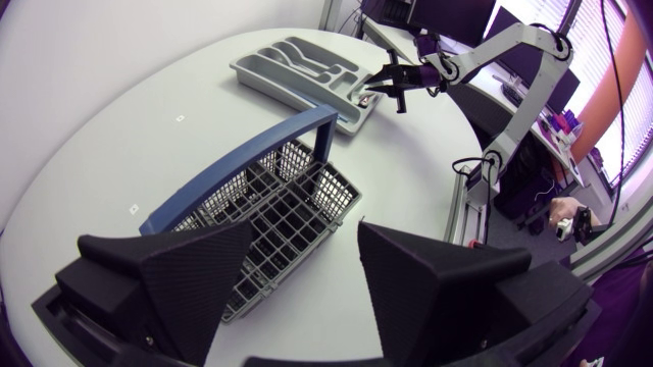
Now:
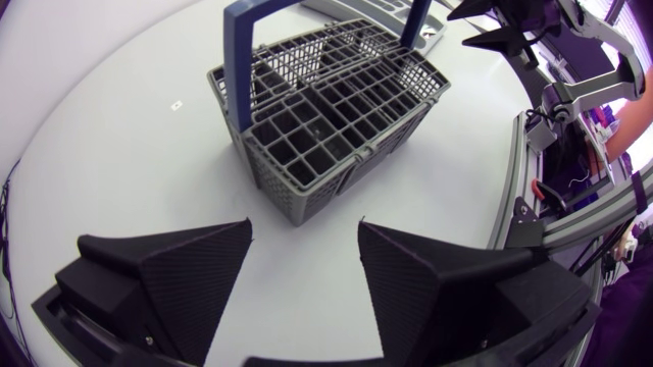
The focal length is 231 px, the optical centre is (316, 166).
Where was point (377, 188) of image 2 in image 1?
[304, 282]
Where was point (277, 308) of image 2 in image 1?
out of view
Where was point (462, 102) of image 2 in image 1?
[397, 174]
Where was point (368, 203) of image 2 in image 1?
[298, 296]
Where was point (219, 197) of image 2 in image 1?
hidden
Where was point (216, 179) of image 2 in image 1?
hidden
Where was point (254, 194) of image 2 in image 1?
hidden
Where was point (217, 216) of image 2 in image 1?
hidden
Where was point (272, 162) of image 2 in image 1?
hidden
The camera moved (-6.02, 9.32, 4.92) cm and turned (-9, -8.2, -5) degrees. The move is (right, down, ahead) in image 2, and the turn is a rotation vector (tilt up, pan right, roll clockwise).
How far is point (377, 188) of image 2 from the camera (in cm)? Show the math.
In image 1: (304, 282)
Lens distortion: too large to triangulate
Estimated depth: about 28.6 cm
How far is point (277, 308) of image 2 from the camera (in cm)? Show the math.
In image 1: out of view, so can't triangulate
Estimated depth: about 21.0 cm
